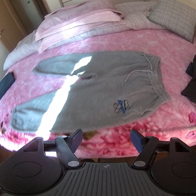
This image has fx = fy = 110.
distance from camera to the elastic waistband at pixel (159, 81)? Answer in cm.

45.6 cm

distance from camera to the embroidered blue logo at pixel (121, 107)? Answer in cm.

42.7 cm

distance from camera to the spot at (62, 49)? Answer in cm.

84.2 cm

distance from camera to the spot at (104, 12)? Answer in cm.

63.8 cm

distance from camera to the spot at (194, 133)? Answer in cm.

33.4 cm

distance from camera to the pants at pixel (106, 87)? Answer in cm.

49.1 cm

